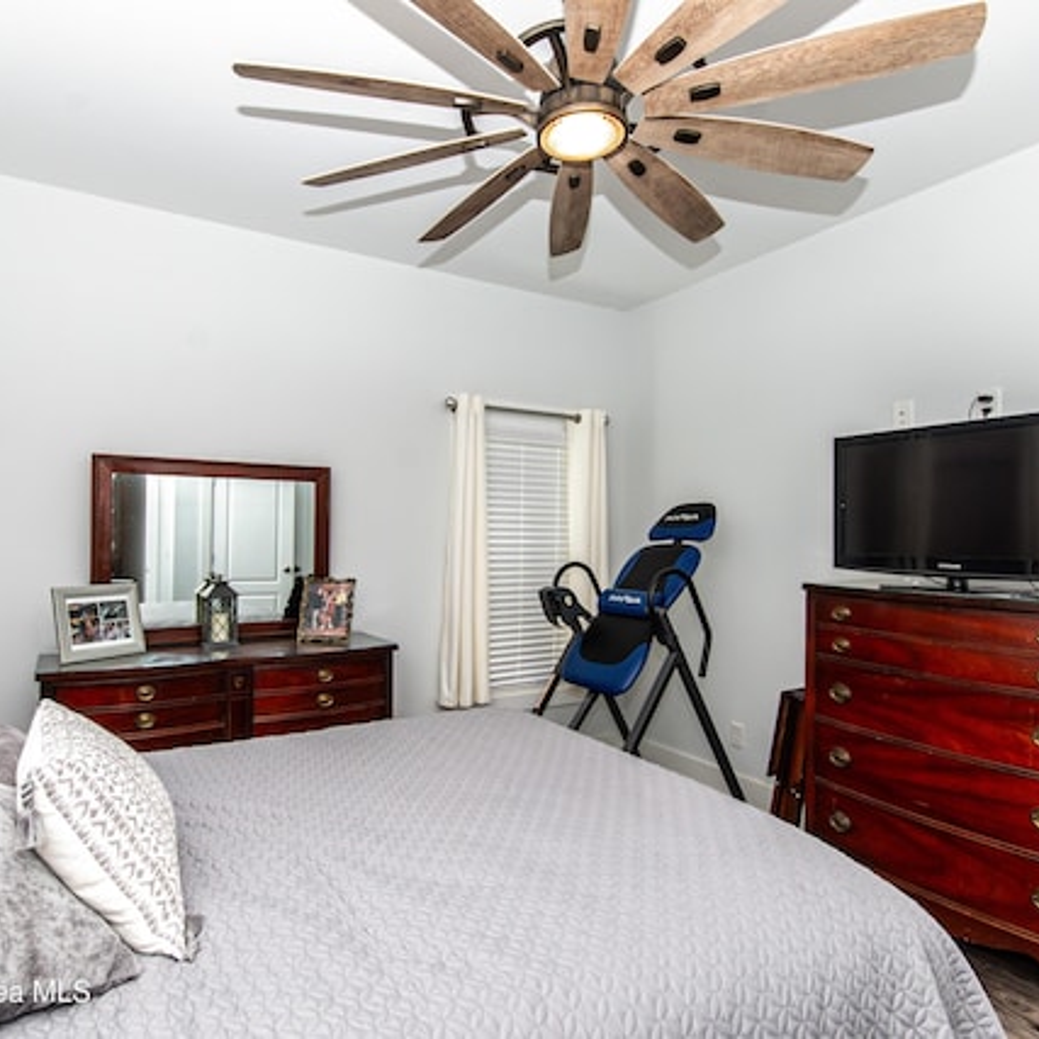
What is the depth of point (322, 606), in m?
3.244
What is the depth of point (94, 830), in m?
1.069
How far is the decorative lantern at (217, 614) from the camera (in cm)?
309.8
